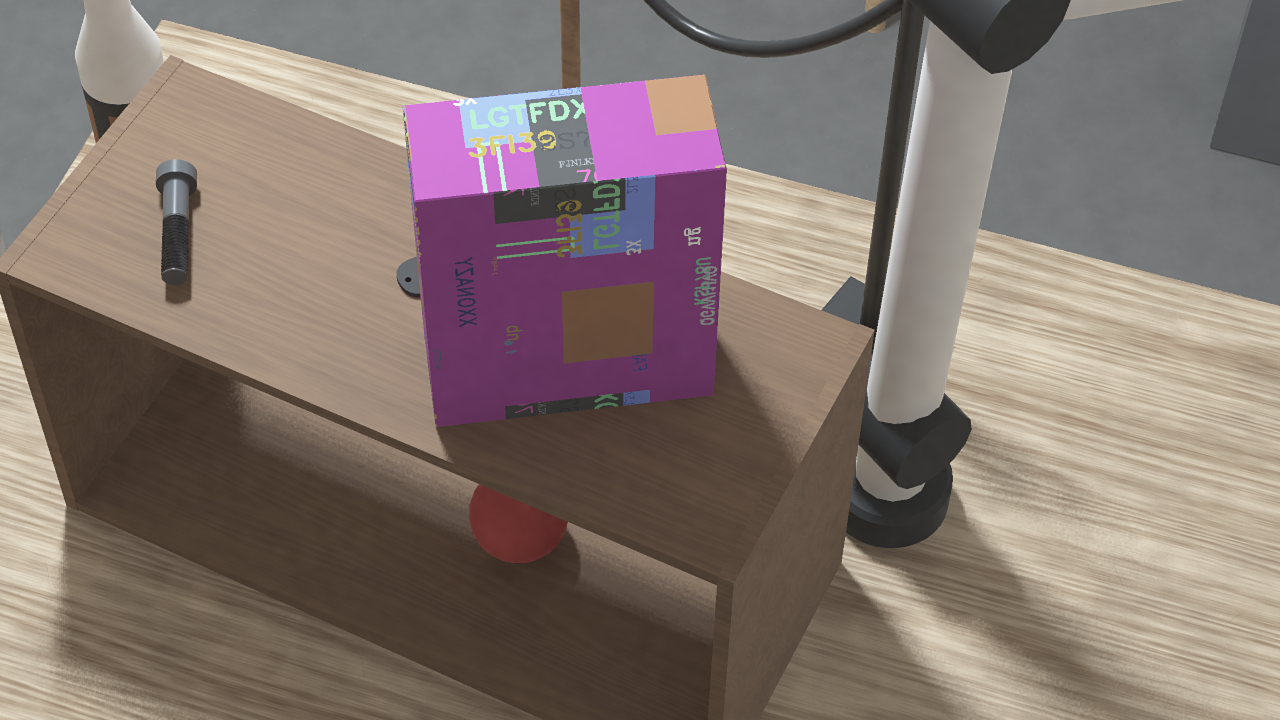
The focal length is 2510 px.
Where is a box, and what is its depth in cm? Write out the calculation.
Location: (568, 247)
Edge pixels: (418, 266), (722, 235)
Span in the image = sqrt((722 - 418)^2 + (266 - 235)^2) = 306 px
Actual span: about 16.2 cm
Depth = focal length * actual span / span in the image = 2510 * 16.2 / 306 = 132.9 cm
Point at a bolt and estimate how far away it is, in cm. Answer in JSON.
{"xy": [175, 217], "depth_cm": 150.3}
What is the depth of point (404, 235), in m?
1.52
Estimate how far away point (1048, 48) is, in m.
3.21
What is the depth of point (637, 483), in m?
1.42
